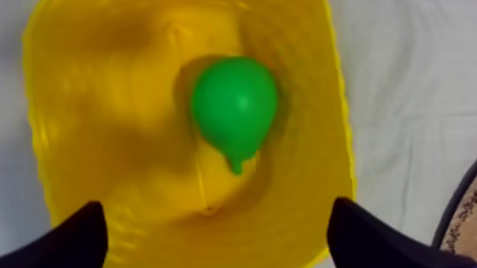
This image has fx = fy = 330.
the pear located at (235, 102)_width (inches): 2.6
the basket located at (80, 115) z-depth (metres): 0.233
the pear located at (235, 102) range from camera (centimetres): 23.2
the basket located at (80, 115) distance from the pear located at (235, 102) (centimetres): 11.4
